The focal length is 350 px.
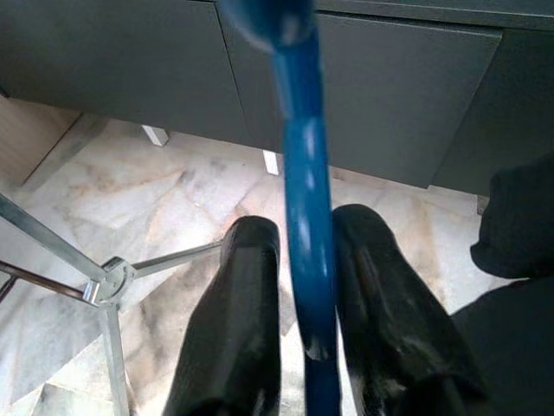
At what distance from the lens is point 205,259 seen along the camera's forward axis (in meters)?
0.89

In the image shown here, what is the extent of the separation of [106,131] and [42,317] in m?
0.59

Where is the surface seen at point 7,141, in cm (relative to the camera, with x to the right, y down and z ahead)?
(-77.8, -19.3, 100.1)

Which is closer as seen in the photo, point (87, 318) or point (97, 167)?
point (87, 318)

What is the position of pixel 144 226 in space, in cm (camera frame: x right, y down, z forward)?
(-36.8, 4.6, 95.1)

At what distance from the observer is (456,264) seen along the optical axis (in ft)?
2.68

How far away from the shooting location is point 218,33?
1.722ft

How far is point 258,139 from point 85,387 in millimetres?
653

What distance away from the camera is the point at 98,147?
3.647ft

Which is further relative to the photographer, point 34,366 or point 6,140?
point 6,140

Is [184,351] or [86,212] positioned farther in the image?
[86,212]

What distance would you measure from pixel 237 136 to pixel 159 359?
20.37 inches

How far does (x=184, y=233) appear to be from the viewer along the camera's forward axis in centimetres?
92.8

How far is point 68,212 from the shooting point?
999mm

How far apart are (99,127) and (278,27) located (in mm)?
1265

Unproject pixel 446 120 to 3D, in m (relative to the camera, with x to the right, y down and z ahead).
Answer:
(0.239, -0.129, 0.512)

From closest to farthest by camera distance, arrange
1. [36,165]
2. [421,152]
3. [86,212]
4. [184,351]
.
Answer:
[184,351], [421,152], [86,212], [36,165]

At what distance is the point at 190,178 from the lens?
3.324ft

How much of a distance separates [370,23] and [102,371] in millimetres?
848

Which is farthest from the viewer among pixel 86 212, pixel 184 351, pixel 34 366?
pixel 86 212

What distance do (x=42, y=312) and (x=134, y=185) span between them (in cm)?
39.1

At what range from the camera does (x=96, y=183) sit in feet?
3.41

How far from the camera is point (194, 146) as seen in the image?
1071mm
